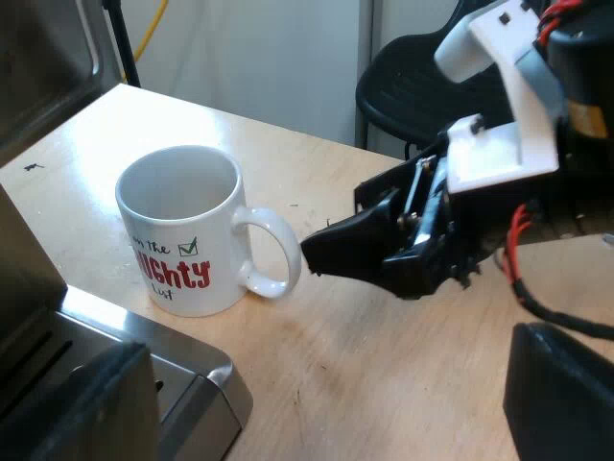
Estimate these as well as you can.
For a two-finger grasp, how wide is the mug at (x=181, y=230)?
Around 9.0 cm.
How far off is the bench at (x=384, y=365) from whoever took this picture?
Around 38.5 cm.
